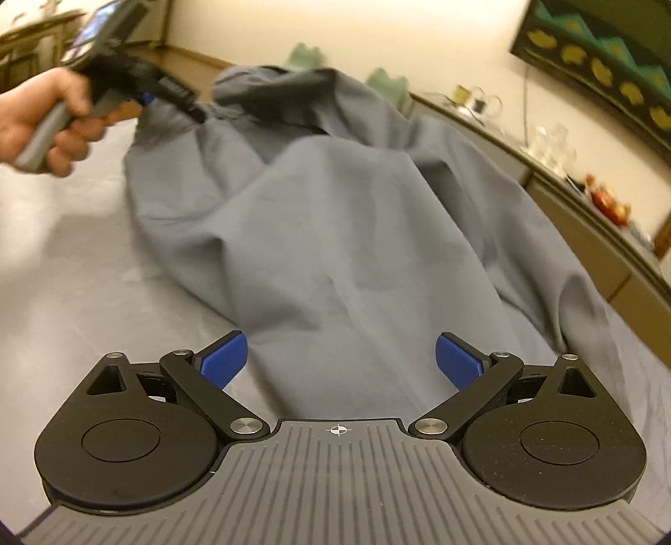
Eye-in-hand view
Need depth of pixel 557,53 from the camera. (in metres) Roughly is fine. Number only.
0.9
Which is farther from the spot the photo was taken from, pixel 399,43 or pixel 184,43?
pixel 184,43
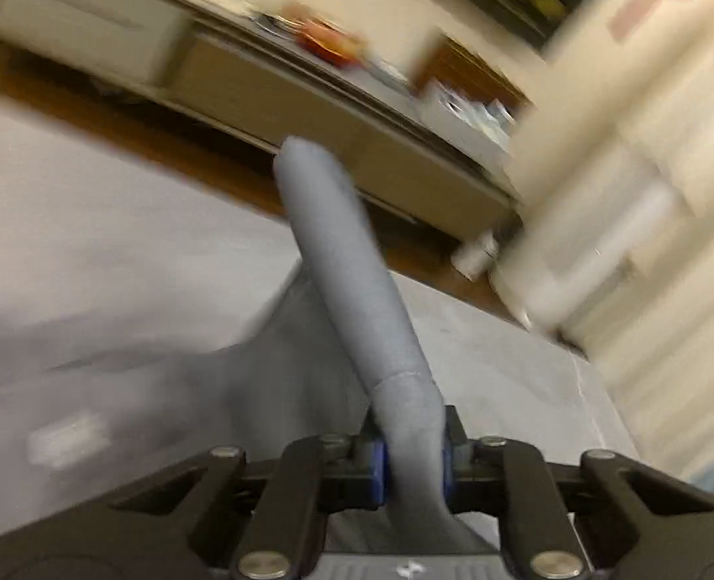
Need depth of pixel 566,111 from the camera. (in metres) Roughly is fine. Number only.
1.8
Which is farther from the spot the photo was taken from, pixel 544,358 or pixel 54,83?
pixel 54,83
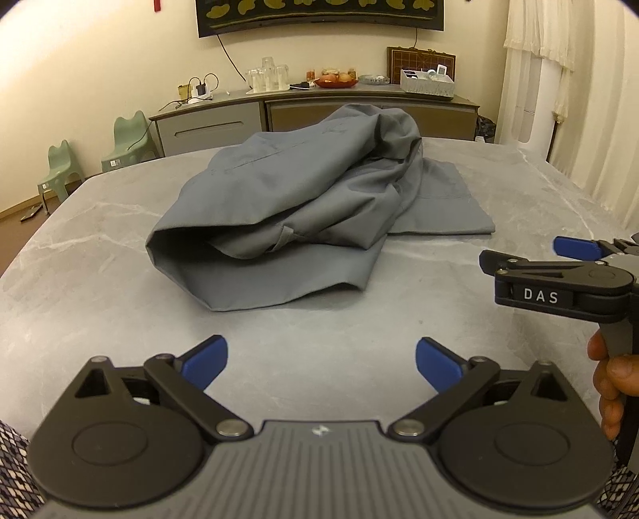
Need depth of pixel 468,278 from the camera. (in metres) Roughly is fine. Number only.
0.3
Which is farther from the spot the photo was taken from, pixel 315,54 or pixel 69,290?
pixel 315,54
